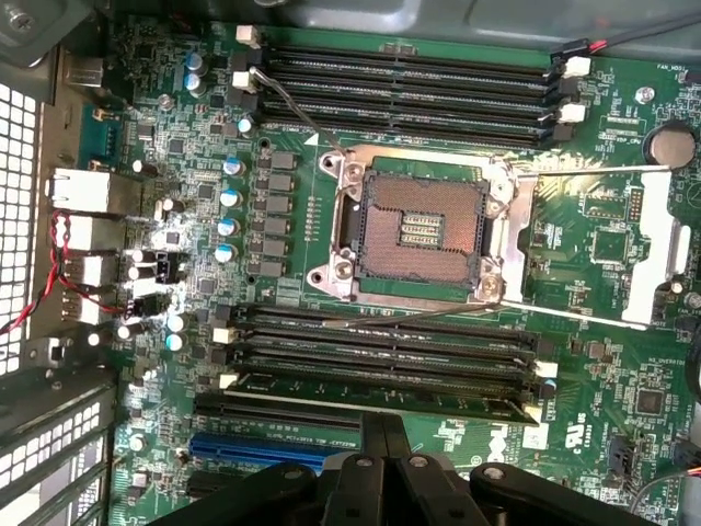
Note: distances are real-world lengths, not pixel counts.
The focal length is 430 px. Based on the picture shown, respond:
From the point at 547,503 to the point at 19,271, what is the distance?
0.20 m

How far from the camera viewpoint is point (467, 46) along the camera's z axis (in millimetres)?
203

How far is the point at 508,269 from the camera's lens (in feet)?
0.65

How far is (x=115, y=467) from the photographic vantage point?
0.22m

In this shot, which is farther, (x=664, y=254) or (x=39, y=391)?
(x=39, y=391)

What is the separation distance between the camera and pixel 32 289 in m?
0.18

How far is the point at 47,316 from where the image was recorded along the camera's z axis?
189 mm

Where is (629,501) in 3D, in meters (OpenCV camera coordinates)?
(0.138, 0.115, 0.211)

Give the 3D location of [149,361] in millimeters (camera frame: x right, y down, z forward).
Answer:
(-101, 47, 216)

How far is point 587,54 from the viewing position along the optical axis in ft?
0.63

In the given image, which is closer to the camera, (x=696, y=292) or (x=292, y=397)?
(x=292, y=397)

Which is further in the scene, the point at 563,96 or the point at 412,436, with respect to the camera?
the point at 412,436

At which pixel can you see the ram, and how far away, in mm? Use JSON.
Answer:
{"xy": [460, 400], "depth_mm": 199}

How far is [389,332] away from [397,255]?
0.123 ft

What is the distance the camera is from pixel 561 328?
0.21 m

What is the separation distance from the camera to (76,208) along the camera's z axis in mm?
183

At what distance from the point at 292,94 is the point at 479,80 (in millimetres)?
89

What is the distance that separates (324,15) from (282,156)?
70mm
